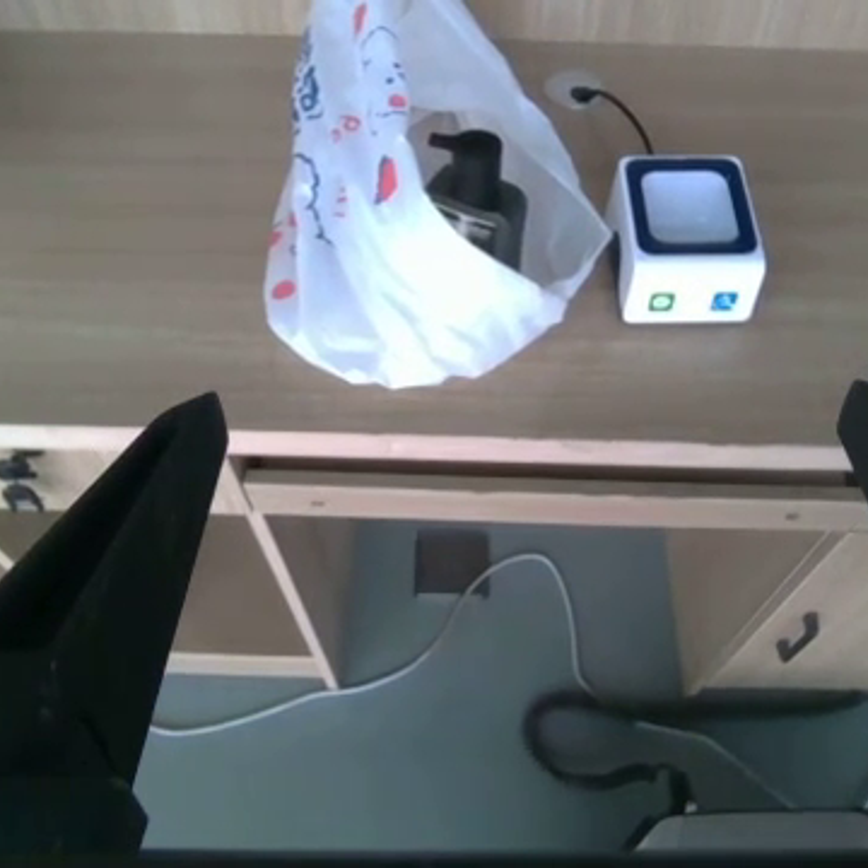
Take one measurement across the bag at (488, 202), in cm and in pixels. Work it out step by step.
Physical span ≈ 21.3 cm
Opposite edges: (288, 177), (599, 216)
Span in pixels = sqrt((599 - 288)^2 + (216 - 177)^2) = 313 px
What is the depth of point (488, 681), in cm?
112.6
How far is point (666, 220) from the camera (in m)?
0.55
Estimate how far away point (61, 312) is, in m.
0.57
